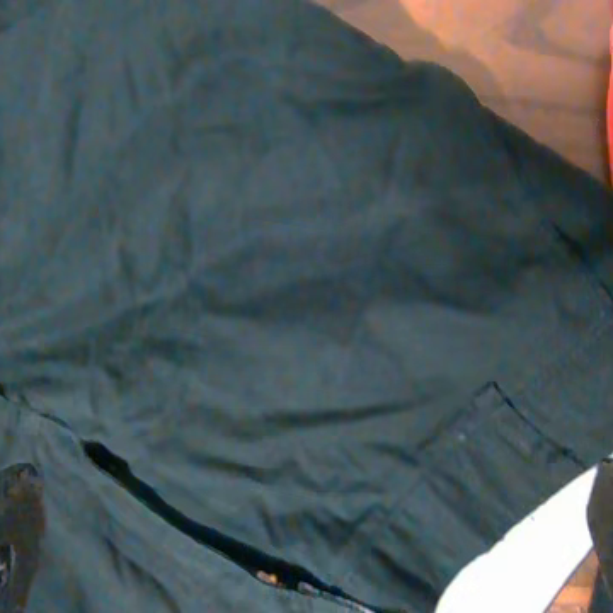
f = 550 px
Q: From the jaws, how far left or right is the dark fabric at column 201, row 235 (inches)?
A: 2.2 in left
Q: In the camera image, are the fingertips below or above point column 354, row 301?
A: below
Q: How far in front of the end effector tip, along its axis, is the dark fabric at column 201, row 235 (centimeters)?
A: 19.4 cm
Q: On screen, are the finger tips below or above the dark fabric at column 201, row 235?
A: below
